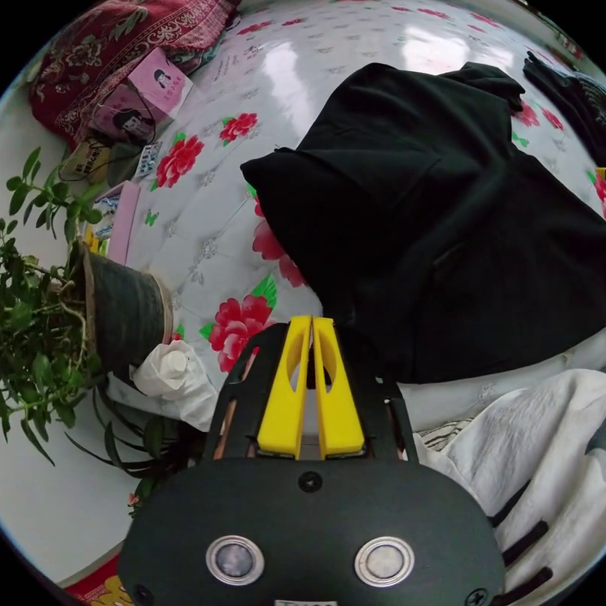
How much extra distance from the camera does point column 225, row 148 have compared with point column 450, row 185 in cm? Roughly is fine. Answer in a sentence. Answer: The depth gap between point column 450, row 185 and the farther point column 225, row 148 is 13 centimeters.
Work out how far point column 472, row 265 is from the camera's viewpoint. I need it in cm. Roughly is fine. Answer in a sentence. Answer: As far as I can tell, point column 472, row 265 is 18 centimeters from the camera.
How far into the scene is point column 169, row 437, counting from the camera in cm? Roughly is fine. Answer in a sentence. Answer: From where the picture was taken, point column 169, row 437 is about 57 centimeters away.
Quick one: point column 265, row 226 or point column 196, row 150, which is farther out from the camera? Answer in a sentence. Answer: Out of point column 196, row 150 and point column 265, row 226, the one further from the camera is point column 196, row 150.
